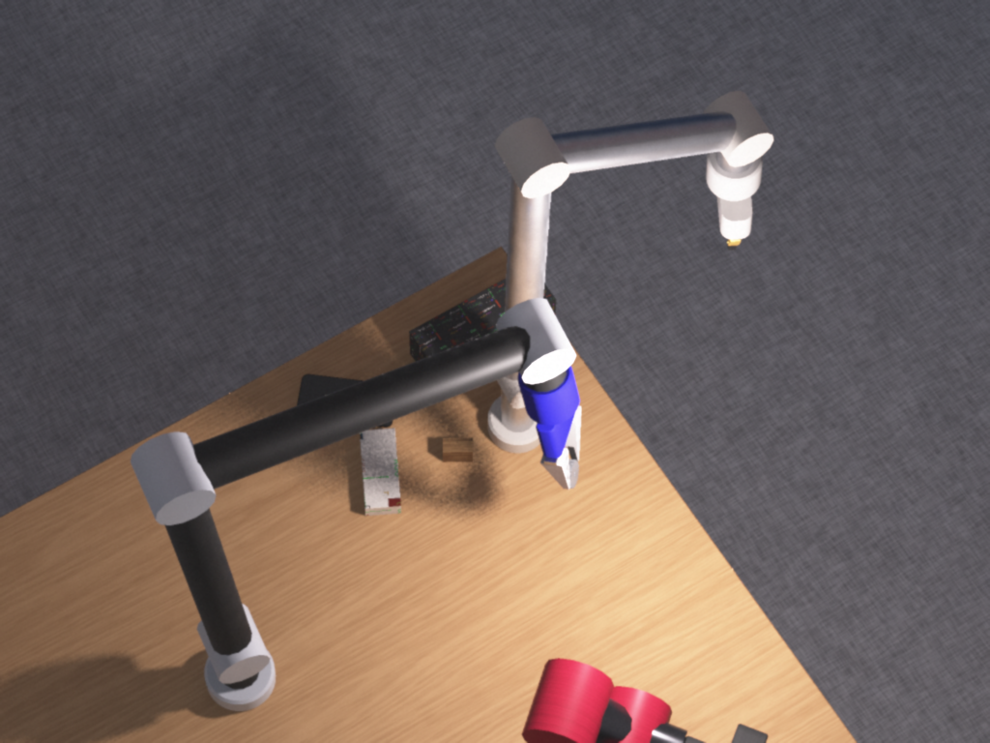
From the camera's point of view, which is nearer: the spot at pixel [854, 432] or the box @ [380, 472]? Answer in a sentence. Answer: Of the box @ [380, 472] and the spot at pixel [854, 432], the one nearer the lens is the box @ [380, 472].
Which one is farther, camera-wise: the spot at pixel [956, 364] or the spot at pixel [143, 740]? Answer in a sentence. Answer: Out of the spot at pixel [956, 364] and the spot at pixel [143, 740], the one further from the camera is the spot at pixel [956, 364].
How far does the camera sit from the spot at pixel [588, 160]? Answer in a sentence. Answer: The distance from the camera to the spot at pixel [588, 160] is 3.11 meters.
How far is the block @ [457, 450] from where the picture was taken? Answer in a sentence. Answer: The block @ [457, 450] appears at a camera distance of 3.70 meters.
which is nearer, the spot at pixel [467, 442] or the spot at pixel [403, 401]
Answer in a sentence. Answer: Looking at the spot at pixel [467, 442] and the spot at pixel [403, 401], what sits nearer the lens is the spot at pixel [403, 401].
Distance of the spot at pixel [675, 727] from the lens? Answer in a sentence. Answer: Along the camera's viewing axis, the spot at pixel [675, 727] is 3.34 meters out.
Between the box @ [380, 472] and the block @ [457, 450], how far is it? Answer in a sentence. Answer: The block @ [457, 450] and the box @ [380, 472] sit about 0.11 meters from each other.
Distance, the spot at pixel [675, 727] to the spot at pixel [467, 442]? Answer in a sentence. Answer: The direct distance between the spot at pixel [675, 727] and the spot at pixel [467, 442] works out to 0.57 meters.
